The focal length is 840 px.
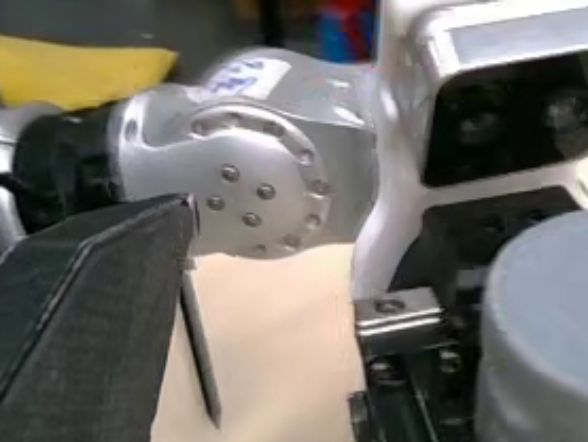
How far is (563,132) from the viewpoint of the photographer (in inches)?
6.63

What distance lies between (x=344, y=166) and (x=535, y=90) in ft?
0.335

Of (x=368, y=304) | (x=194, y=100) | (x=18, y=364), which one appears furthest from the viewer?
(x=194, y=100)

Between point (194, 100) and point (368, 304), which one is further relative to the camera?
point (194, 100)

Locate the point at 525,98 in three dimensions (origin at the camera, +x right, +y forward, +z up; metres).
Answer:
(0.044, 0.154, 0.023)

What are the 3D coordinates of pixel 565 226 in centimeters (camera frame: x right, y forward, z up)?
(4.7, 14.0, -0.1)

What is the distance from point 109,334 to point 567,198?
0.136m

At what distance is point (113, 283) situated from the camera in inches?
3.19

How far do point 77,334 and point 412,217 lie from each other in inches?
5.09

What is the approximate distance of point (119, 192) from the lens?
270mm

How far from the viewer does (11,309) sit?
0.070 meters

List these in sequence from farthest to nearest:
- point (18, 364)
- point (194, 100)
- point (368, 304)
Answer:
1. point (194, 100)
2. point (368, 304)
3. point (18, 364)

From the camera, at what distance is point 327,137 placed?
0.247 m

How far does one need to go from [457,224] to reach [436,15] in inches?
2.10

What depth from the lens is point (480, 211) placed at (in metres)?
0.188

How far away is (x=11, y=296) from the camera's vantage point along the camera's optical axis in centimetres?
7.2

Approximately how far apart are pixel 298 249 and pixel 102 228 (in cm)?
18.8

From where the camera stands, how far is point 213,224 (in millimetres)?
267

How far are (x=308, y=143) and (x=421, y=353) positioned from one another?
0.096m

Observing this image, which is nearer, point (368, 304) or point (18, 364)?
point (18, 364)

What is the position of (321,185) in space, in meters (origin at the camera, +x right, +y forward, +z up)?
(0.009, 0.253, 0.011)

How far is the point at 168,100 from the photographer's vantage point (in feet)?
0.887
